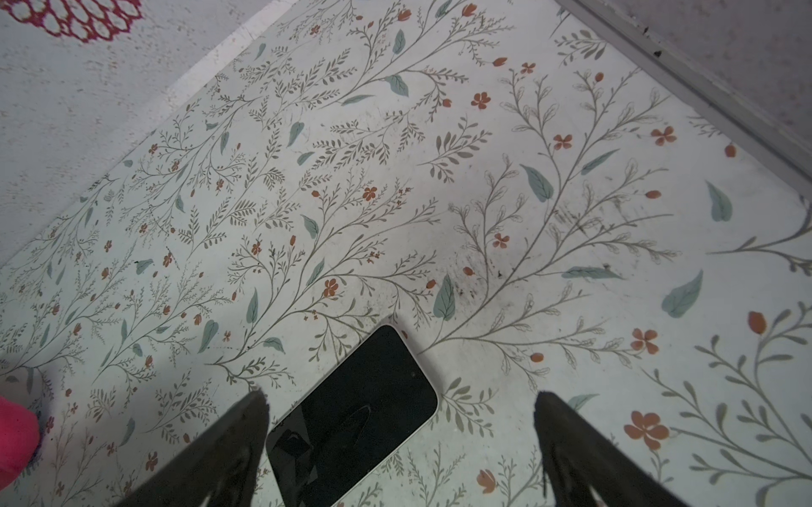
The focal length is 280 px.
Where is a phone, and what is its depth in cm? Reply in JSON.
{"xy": [373, 402], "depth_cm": 21.6}
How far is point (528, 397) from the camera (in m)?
0.19
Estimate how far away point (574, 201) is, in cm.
21.0
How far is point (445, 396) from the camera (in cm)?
20.6
